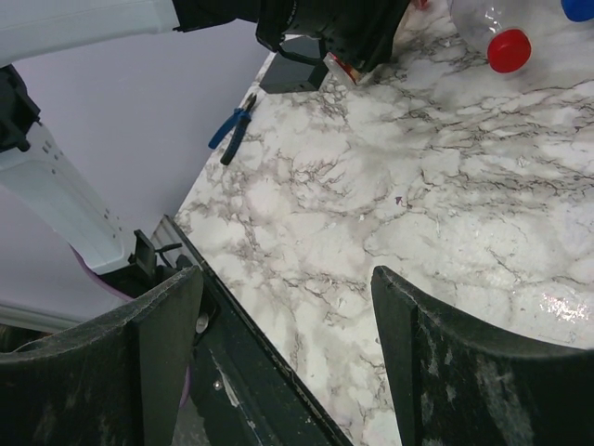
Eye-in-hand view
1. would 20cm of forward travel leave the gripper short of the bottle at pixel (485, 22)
Yes.
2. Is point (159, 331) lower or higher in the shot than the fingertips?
In the shot, point (159, 331) appears lower than the fingertips.
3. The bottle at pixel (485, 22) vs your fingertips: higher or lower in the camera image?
The bottle at pixel (485, 22) is higher in the camera image.
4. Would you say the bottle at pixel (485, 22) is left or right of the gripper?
For the bottle at pixel (485, 22), it's right.
